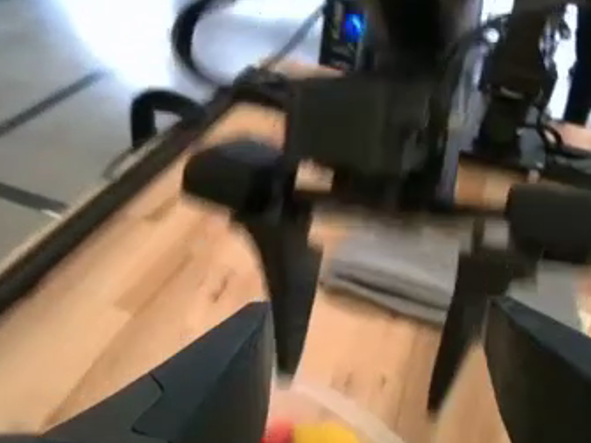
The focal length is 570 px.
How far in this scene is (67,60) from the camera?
3088mm

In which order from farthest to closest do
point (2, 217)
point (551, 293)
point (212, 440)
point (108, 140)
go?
point (108, 140) → point (2, 217) → point (551, 293) → point (212, 440)

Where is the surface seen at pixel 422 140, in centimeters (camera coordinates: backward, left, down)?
(-21.7, -4.9, -3.1)

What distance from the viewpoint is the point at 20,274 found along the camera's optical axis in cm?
49.6

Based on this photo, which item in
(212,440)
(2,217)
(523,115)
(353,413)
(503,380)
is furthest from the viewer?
(2,217)

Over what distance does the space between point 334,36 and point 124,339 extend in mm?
2390

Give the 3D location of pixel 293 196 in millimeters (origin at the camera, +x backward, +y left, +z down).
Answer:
(-272, 0, -12)

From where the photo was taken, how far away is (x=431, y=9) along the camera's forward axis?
222 millimetres

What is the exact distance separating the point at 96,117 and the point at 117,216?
2189 millimetres

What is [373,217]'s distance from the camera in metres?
0.261

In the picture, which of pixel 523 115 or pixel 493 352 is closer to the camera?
pixel 493 352

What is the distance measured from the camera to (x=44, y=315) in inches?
18.92

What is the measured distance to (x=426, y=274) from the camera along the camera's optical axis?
530mm

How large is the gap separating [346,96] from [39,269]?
40.1 cm

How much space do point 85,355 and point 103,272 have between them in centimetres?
9.5

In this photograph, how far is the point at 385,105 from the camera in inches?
7.87

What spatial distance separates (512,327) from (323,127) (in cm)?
13.3

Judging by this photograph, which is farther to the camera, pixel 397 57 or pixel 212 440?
pixel 397 57

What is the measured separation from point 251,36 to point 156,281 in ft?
10.642

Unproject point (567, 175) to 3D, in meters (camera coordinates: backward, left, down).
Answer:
(-0.721, -0.352, -0.059)

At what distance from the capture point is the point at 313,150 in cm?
21.5

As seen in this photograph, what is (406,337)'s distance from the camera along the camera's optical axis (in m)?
0.491

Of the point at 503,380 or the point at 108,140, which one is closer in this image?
the point at 503,380
